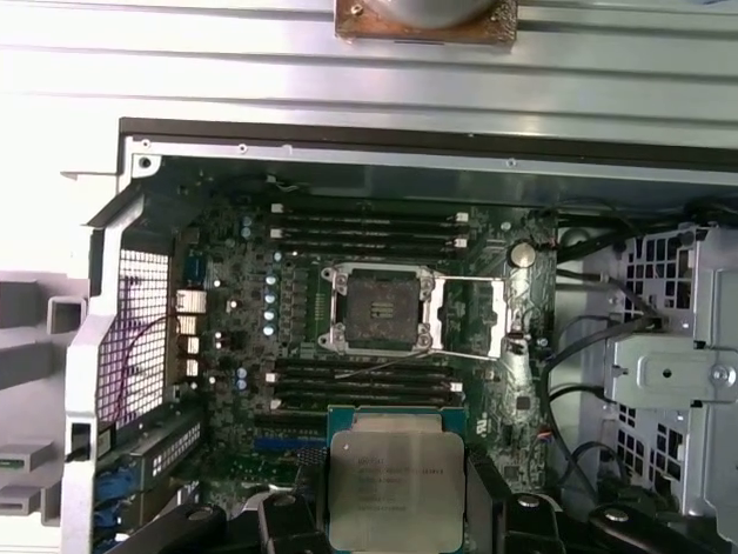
distance camera to the metal drive cage at x=676, y=373 = 30 centimeters
viewer distance to point x=222, y=369 = 38 centimeters
dist the metal drive cage at x=676, y=373 to point x=682, y=82 = 27 centimeters
distance camera to point x=98, y=385 = 24 centimeters
true distance point x=578, y=118 to the cpu at x=396, y=489 = 38 centimeters
